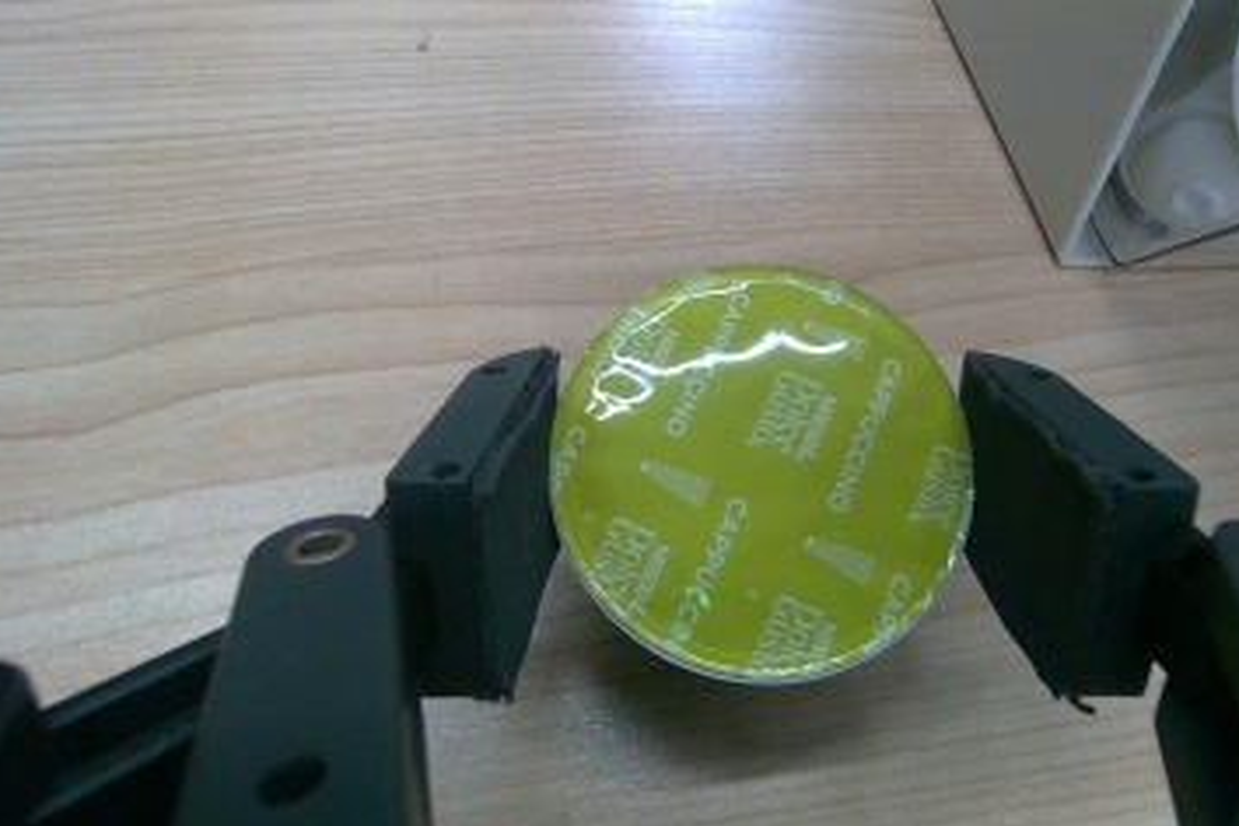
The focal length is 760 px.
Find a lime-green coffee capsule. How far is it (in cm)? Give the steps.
Location: (764, 474)
Endpoints: (551, 476), (971, 476)
Size in pixels = 971 - 551 = 420 px
Actual size ≈ 4.8 cm
Distance from the camera = focal length × actual size / size in pixels = 760 × 4.8 / 420 = 8.7 cm
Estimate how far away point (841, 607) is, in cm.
8.4
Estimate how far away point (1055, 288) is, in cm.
16.2
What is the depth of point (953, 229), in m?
0.17
